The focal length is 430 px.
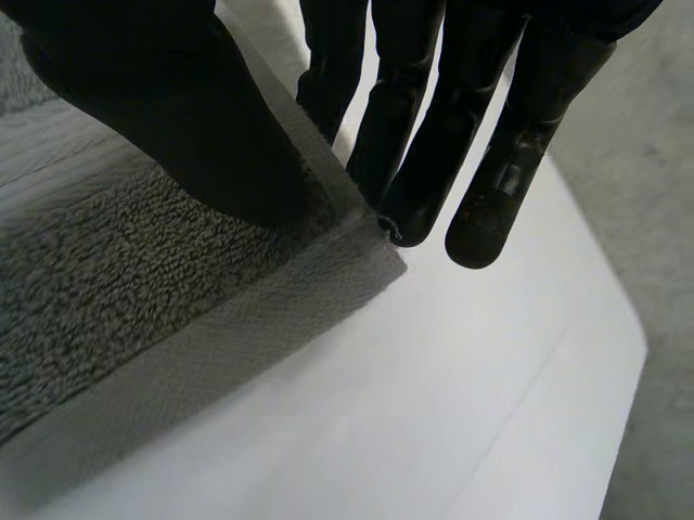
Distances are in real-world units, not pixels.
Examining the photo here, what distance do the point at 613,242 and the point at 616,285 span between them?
0.060 m

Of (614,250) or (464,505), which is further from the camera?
(614,250)

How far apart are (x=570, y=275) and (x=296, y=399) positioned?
0.397 m

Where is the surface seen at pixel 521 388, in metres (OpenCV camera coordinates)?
(0.144, 0.107, 0.345)

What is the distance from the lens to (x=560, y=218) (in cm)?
53.8

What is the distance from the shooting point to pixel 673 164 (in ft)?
1.709

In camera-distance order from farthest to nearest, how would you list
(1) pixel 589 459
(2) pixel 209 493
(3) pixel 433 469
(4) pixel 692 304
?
1. (4) pixel 692 304
2. (1) pixel 589 459
3. (3) pixel 433 469
4. (2) pixel 209 493

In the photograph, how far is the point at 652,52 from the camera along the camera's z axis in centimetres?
50.3

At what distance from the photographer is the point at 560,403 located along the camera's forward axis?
376mm

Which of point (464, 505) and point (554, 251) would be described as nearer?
point (464, 505)

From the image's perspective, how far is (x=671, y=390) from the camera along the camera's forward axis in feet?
1.952

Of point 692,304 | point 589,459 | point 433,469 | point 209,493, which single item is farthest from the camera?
point 692,304

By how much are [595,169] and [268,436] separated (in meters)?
0.572

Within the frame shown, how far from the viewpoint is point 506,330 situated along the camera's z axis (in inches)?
14.09

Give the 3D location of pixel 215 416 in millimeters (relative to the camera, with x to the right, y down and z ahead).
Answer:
(-58, 73, 194)

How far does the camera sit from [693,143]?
1.651 ft

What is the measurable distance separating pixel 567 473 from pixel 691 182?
1.299ft

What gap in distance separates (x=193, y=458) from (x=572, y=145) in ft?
1.999

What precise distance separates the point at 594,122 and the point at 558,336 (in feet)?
1.052

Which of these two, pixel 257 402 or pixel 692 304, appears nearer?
pixel 257 402

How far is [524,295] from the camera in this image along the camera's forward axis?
1.308ft

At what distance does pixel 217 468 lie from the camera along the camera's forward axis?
188 mm

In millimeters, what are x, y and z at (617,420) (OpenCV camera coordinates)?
(289, 174, 446)
